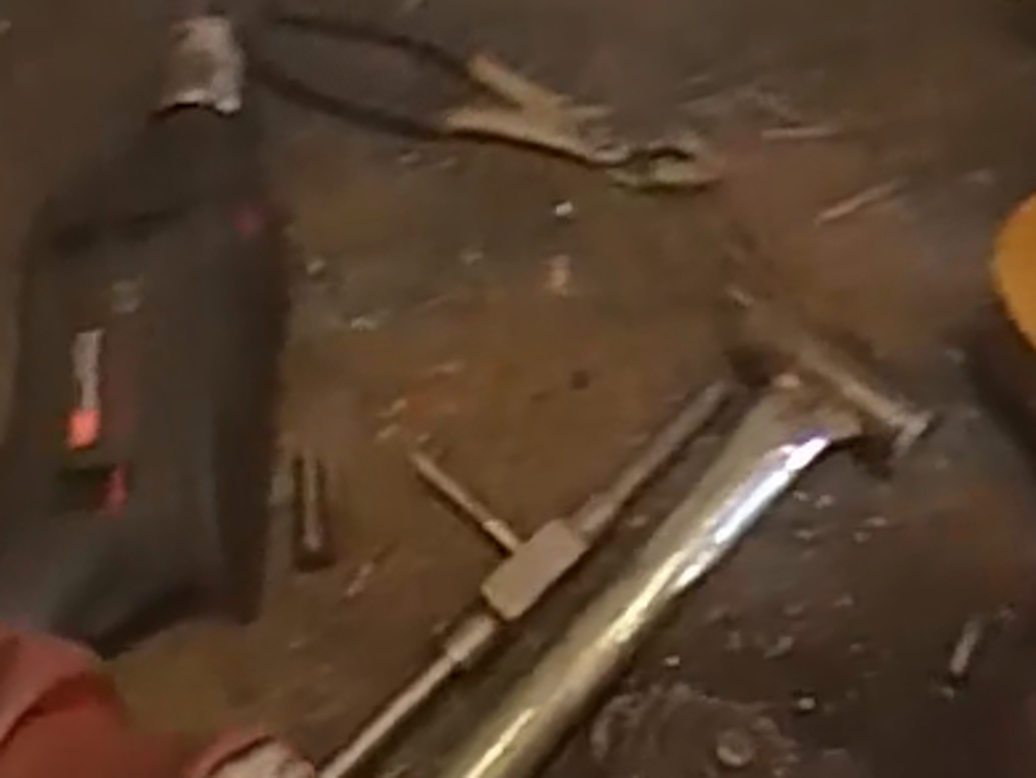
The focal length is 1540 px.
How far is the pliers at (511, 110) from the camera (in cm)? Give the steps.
Edge pixels: (249, 43), (712, 160)
Real size parallel to the image plane ~ 19.9 cm
Size in pixels = sqrt((712 - 249)**2 + (160 - 43)**2) = 478 px
Distance from the camera = focal length * real size / size in pixels = 1540 * 19.9 / 478 = 64.1 cm
